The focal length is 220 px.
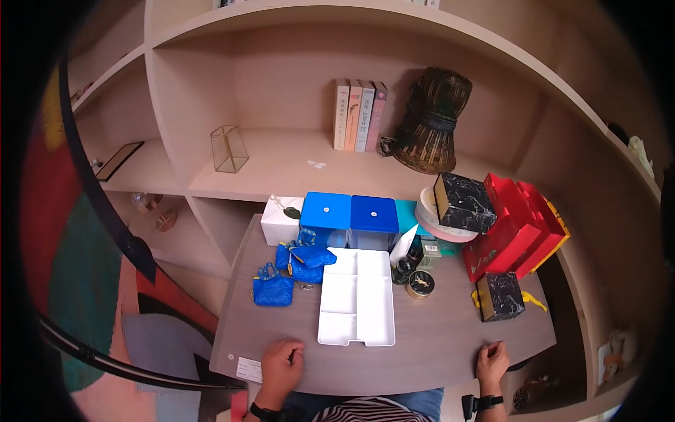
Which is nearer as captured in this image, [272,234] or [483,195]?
[483,195]

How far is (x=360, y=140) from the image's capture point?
80.3cm

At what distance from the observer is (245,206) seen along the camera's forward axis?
71.7cm

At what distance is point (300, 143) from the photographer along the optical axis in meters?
0.85

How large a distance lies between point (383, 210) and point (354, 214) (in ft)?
0.25

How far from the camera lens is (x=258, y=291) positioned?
46.5cm

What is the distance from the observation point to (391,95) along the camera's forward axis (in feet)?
2.62

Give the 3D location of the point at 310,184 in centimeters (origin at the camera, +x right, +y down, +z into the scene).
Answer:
(-12.1, -10.7, 69.1)

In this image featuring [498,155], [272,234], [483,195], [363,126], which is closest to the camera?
[483,195]

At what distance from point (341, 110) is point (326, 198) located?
36.4 cm

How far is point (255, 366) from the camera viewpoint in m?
0.36

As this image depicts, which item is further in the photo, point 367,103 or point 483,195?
point 367,103

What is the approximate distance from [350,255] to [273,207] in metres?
0.24

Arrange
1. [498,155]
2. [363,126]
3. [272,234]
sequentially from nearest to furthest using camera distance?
[272,234] → [363,126] → [498,155]

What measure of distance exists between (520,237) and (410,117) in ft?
1.94

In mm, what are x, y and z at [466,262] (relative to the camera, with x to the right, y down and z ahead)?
(375, 141, 598)

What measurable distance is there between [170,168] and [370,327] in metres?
0.78

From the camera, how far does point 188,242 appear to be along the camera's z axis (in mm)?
1112

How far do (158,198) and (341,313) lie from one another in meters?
1.31

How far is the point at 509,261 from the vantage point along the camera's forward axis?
1.481 feet

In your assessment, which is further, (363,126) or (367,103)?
(363,126)

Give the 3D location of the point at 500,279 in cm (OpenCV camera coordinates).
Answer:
(44.2, 17.9, 49.3)

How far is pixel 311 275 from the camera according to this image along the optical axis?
0.49 meters
